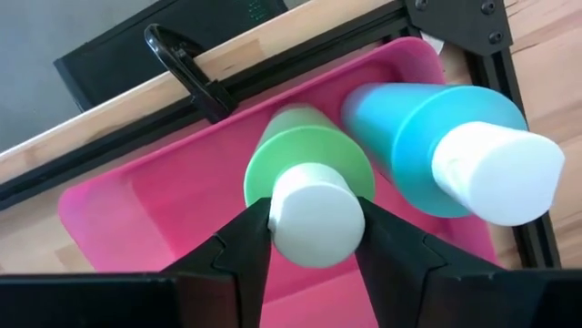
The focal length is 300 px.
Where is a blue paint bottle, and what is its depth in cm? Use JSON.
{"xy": [445, 149], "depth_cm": 9.4}
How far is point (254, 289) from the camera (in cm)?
7.5
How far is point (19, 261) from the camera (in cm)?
27.8
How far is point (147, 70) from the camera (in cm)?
55.2
